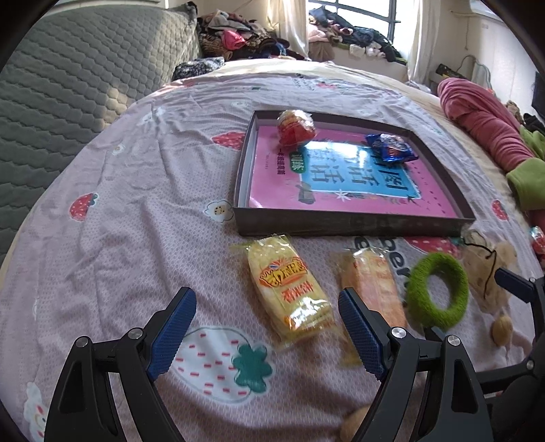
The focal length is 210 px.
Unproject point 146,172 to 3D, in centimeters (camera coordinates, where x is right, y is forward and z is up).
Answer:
(-17.4, 25.4, 8.6)

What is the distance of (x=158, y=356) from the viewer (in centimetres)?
6.6

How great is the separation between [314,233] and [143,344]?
0.166 meters

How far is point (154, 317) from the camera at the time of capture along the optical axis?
82 mm

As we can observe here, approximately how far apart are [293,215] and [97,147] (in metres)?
0.430

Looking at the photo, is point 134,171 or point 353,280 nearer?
point 353,280

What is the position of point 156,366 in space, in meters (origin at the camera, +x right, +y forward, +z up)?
(-0.044, 0.061, -0.052)

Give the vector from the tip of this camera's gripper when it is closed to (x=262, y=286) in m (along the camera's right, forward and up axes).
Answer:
(-0.004, 0.008, -0.001)

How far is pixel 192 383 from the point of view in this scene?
4.29 inches

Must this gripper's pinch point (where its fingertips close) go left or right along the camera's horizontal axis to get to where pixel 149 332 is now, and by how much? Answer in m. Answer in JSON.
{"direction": "left", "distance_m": 0.050}

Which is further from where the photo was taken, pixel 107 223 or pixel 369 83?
pixel 369 83

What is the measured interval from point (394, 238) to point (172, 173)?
0.280 m

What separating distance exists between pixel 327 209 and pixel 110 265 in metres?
0.231

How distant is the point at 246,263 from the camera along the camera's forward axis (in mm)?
176

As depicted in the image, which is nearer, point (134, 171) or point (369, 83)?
point (134, 171)

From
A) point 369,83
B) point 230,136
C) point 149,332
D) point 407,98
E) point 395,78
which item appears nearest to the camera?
point 149,332

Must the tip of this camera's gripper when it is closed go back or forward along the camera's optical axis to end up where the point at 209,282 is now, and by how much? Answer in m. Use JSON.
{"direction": "forward", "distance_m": 0.031}

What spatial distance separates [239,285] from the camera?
0.162 metres

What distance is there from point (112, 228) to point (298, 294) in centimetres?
20.9

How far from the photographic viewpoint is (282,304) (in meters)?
0.129

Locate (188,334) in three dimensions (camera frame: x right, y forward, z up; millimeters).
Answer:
(-60, 135, -75)

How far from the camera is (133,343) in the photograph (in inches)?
2.48

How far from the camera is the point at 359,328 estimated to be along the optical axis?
0.085 metres

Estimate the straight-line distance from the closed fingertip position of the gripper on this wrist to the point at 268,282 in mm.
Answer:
10

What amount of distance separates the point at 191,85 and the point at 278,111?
1.489 ft

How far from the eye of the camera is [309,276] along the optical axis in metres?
0.144

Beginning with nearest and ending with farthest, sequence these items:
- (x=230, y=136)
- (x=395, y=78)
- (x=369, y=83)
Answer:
(x=230, y=136), (x=369, y=83), (x=395, y=78)
